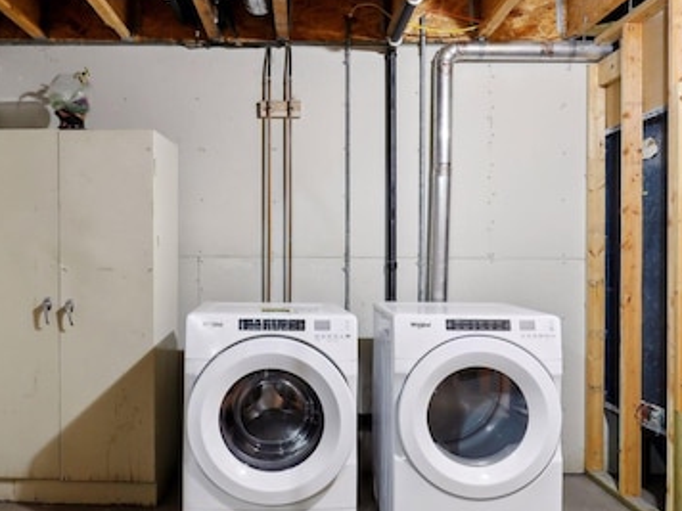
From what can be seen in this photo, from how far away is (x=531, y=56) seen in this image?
335 centimetres

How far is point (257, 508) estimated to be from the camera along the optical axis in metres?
2.26

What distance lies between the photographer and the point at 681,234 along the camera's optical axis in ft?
8.40

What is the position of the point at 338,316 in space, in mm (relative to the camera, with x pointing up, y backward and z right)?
(-230, -2353, -16)

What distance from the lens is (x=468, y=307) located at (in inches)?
110

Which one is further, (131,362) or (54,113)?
(54,113)

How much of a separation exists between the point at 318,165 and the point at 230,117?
53 cm

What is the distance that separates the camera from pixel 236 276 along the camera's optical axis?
3273 millimetres

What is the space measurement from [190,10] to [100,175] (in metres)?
1.05

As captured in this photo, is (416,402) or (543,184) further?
(543,184)

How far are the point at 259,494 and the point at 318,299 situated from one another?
1.27 m

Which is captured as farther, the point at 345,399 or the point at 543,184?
the point at 543,184

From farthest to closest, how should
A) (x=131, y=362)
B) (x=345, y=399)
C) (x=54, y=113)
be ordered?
(x=54, y=113) > (x=131, y=362) > (x=345, y=399)

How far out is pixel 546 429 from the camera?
93.5 inches

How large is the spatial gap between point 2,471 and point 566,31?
3.49 metres

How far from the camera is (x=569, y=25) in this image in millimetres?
3332

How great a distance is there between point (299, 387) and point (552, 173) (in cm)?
188

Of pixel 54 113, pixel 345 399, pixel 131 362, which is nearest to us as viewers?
pixel 345 399

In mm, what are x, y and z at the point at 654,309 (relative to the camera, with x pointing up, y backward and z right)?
(-241, -2912, 1393)

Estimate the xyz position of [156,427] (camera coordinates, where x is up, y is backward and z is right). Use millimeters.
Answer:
(-767, -2722, -826)

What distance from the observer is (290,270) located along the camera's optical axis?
10.8 feet

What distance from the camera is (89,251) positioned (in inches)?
106

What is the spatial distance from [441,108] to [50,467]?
8.45ft
